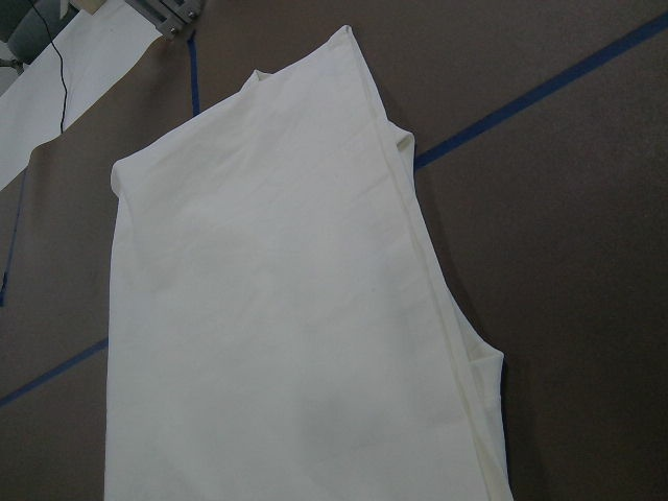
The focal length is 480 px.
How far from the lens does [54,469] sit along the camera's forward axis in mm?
456

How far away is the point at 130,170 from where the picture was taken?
0.537 m

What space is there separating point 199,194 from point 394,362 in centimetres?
27.3

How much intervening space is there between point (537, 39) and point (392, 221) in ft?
0.498

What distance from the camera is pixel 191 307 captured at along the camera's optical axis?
417mm

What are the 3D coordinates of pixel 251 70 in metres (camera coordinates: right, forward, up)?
(-0.088, 0.502, 0.186)

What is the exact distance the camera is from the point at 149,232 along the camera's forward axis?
49.6 centimetres

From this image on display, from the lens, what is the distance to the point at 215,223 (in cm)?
43.9

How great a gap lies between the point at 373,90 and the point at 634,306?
246 millimetres

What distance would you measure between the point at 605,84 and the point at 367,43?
20.1 centimetres

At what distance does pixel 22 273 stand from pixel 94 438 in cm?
32.7

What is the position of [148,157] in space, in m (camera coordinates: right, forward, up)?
(-0.208, 0.537, 0.102)

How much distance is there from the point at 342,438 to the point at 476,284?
12.3 centimetres

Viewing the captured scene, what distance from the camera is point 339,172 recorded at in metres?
0.371

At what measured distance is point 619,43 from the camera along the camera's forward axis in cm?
28.3

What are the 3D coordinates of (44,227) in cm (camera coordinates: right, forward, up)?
(-40.0, 66.3, 3.0)

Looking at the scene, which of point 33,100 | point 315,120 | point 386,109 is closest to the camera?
point 386,109

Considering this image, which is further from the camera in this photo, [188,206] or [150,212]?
[150,212]

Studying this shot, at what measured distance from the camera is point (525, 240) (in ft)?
0.898

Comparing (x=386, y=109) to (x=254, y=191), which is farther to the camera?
(x=254, y=191)

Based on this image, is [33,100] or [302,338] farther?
[33,100]

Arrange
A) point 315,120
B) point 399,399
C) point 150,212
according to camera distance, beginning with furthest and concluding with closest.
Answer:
point 150,212 → point 315,120 → point 399,399

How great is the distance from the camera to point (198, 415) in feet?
1.206
